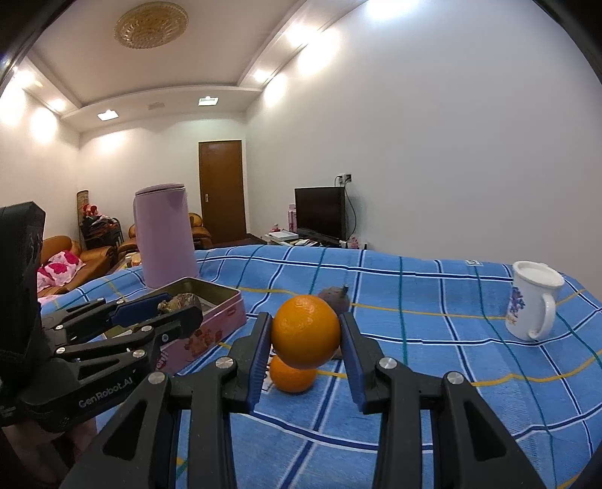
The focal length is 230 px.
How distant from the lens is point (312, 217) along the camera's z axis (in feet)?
7.21

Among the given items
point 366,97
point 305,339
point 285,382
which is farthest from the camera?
point 366,97

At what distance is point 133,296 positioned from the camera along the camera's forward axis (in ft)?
1.32

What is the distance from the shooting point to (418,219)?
1.36 metres

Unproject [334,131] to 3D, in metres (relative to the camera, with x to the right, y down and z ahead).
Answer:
(0.286, -1.175, 1.884)

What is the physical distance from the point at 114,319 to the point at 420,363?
0.988 ft

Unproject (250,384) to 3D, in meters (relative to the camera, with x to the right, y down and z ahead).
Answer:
(-0.019, 0.045, 0.072)

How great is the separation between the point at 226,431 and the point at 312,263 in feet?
1.33

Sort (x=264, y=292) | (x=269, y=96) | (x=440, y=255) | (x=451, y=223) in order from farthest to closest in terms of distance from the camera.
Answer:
(x=269, y=96), (x=440, y=255), (x=451, y=223), (x=264, y=292)

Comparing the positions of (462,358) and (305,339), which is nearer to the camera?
(305,339)

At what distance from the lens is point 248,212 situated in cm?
448.3

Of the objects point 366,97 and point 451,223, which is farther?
point 366,97

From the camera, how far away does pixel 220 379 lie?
6.9 cm

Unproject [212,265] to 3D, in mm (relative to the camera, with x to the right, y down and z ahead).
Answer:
(-222, 16, 530)

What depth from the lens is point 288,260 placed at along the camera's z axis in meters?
0.47

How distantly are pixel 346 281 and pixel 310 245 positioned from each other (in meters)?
1.67

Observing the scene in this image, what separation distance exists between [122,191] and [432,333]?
4.76 metres

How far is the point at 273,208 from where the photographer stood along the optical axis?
334.9cm

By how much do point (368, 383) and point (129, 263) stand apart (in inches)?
81.39

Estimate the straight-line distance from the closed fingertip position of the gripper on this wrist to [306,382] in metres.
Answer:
0.10

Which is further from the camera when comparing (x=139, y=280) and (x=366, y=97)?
(x=366, y=97)

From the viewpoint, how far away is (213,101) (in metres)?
3.26

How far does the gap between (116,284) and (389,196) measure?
1621 millimetres

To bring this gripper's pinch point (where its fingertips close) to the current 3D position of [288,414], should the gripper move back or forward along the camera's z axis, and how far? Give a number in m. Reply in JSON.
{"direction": "forward", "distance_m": 0.043}

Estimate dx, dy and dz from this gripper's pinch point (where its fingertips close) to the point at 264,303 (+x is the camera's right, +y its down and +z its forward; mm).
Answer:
(-67, 39, 254)

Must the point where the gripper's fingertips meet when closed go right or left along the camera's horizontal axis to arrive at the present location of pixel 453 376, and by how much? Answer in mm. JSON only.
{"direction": "right", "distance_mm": 53}

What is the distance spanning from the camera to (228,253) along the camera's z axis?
0.53m
